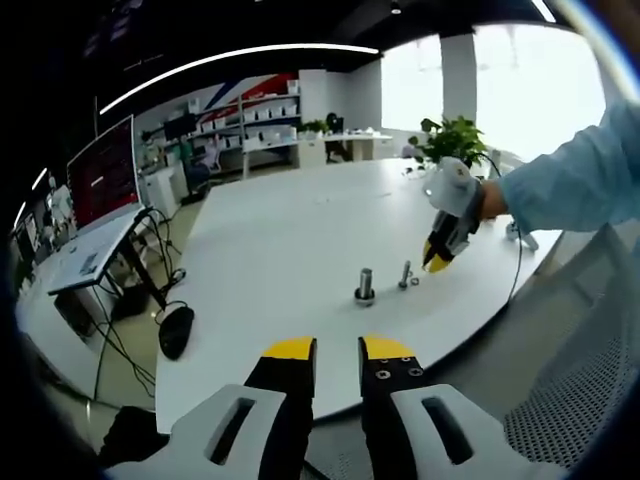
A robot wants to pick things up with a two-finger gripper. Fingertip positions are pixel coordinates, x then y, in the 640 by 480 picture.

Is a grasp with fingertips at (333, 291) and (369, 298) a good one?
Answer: No

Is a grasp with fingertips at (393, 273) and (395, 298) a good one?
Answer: No

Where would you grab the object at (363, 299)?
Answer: [[348, 284], [382, 289]]

